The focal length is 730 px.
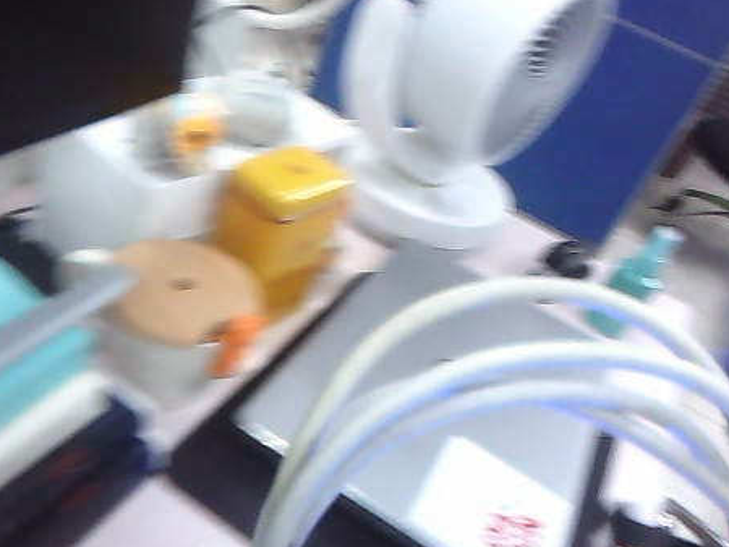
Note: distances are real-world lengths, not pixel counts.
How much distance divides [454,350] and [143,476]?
274 millimetres

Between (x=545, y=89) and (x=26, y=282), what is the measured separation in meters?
0.507

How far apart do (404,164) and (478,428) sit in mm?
299

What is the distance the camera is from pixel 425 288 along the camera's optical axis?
2.212ft

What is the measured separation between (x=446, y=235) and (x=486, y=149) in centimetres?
9.3

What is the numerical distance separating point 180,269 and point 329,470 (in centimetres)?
40.2

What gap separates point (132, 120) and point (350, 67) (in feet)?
0.873

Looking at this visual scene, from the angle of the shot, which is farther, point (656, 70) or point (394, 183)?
point (656, 70)

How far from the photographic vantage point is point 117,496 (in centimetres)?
42.1

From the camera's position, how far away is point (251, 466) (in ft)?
1.566

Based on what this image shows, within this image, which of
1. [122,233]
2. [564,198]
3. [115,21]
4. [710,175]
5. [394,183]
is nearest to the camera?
[115,21]

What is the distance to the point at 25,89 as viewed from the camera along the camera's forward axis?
13.46 inches

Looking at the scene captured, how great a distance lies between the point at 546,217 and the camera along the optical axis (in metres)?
2.261

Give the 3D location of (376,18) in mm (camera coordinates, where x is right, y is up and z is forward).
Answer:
(11, 227, 659)

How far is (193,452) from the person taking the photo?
47.1 centimetres

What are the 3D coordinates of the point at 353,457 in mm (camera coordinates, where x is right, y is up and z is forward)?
(-2, -27, 108)

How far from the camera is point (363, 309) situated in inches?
24.31

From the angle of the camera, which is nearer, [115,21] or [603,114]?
[115,21]

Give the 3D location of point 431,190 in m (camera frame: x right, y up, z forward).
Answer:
(0.070, 0.087, 0.772)

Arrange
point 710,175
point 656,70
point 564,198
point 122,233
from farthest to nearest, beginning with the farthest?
point 710,175 > point 564,198 > point 656,70 > point 122,233

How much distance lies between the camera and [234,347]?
1.487ft

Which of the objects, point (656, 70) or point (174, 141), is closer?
point (174, 141)

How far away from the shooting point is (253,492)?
46.3cm
